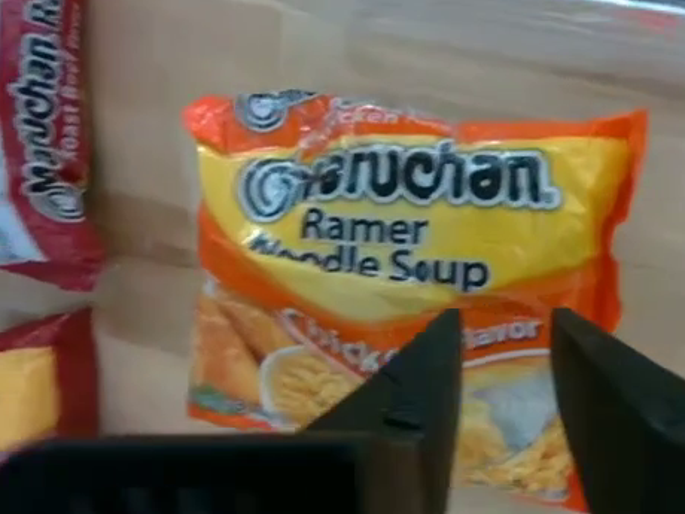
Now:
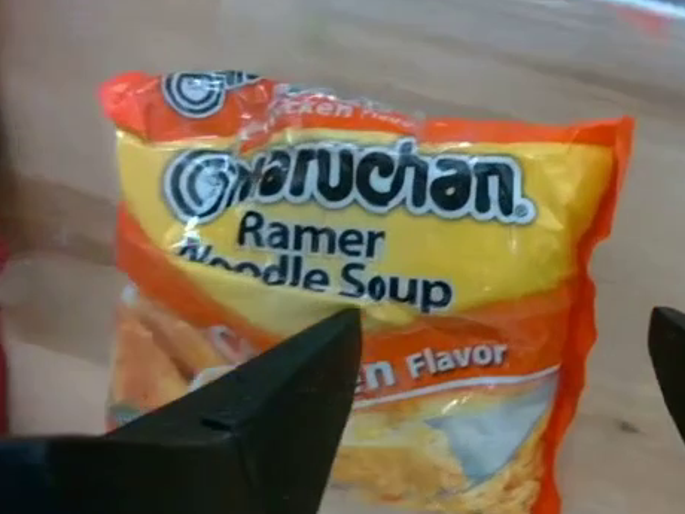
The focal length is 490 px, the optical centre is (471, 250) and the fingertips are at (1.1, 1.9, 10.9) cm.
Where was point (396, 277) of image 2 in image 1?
[439, 261]
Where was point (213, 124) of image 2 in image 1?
[278, 136]
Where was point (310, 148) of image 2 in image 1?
[362, 151]
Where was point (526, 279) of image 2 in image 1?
[555, 259]
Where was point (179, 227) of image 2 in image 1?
[251, 225]
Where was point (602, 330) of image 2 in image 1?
[627, 305]
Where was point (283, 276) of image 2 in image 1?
[341, 263]
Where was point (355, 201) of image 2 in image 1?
[401, 196]
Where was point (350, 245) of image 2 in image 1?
[398, 234]
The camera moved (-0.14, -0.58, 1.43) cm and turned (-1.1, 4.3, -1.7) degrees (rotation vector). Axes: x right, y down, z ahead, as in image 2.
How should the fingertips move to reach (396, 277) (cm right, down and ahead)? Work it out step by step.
Match in image 1: (439, 261)
Lens distortion: small
With the camera's turn undone = (439, 261) rotated by (1.1, -4.3, 1.7) degrees = (402, 250)
Shift in y = 250 − 277 = -27 px
Pixels from centre = 250 − 250 = 0 px
Depth = (focal length × move down − pixels from centre × move ahead) ÷ shift = (490 × (-0.58) − 0 × 1.43) ÷ (-27) = (-284.2 − 0) ÷ (-27) = -284.2 ÷ (-27) = 10.5 cm
Right of the camera = (x − centre x) × depth ÷ focal length = (396 − 471) × 10.5 ÷ 490 = -1.6 cm
Down from the camera = (y − centre y) × depth ÷ focal length = (277 − 250) × 10.5 ÷ 490 = 0.6 cm
From the fingertips = (right, down, depth) − fingertips = (-1.6, 0.6, 10.5) − (1.1, 1.9, 10.9) = (-2.7, -1.3, -0.4) cm
If I closed now, would that point be between the fingertips? maybe
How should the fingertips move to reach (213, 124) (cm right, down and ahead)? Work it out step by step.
Match in image 1: (278, 136)
Lens distortion: small
With the camera's turn undone = (278, 136) rotated by (1.1, -4.3, 1.7) degrees = (237, 116)
Shift in x = 237 − 213 = 24 px
Pixels from centre = 237 − 471 = -234 px
Depth = (focal length × move right − pixels from centre × move ahead) ÷ shift = (490 × (-0.14) − (-234) × 1.43) ÷ 24 = (-68.6 − (-334.62)) ÷ 24 = 266.02 ÷ 24 = 11.1 cm
Right of the camera = (x − centre x) × depth ÷ focal length = (213 − 471) × 11.1 ÷ 490 = -5.8 cm
Down from the camera = (y − centre y) × depth ÷ focal length = (124 − 250) × 11.1 ÷ 490 = -2.9 cm
From the fingertips = (right, down, depth) − fingertips = (-5.8, -2.9, 11.1) − (1.1, 1.9, 10.9) = (-6.9, -4.8, 0.2) cm
If I closed now, would that point be between the fingertips? no
